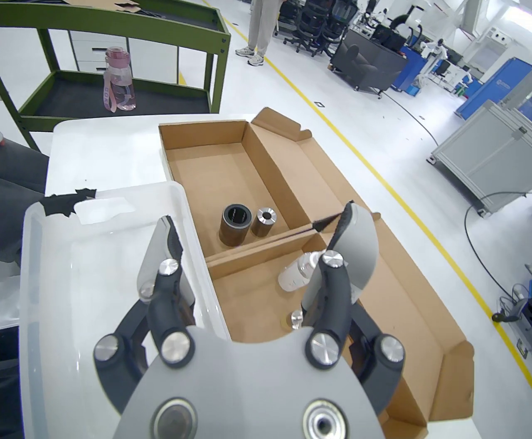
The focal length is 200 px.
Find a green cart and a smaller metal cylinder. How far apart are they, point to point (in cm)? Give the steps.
Green cart: pixel (166, 32), depth ~ 48.7 cm
Smaller metal cylinder: pixel (266, 220), depth ~ 37.3 cm
Offset in the image plane ~ 54.5 cm
Depth offset = 48.7 - 37.3 = 11.4 cm
Straight-line distance = sqrt(offset in the image plane**2 + depth offset**2) = sqrt(54.5**2 + 11.4**2) = 55.7 cm
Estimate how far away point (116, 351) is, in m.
0.07
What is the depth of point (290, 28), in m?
3.75
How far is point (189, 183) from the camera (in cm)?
43.4
